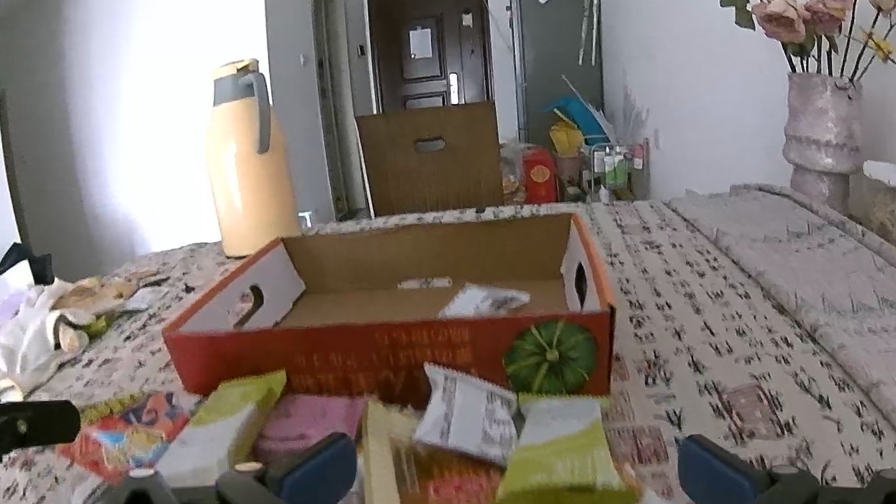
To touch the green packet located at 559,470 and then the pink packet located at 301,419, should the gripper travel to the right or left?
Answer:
left
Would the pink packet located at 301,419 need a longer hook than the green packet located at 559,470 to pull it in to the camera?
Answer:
yes
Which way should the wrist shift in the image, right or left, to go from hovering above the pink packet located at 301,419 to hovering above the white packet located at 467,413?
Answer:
right
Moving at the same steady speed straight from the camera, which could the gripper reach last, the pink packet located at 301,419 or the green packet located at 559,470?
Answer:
the pink packet
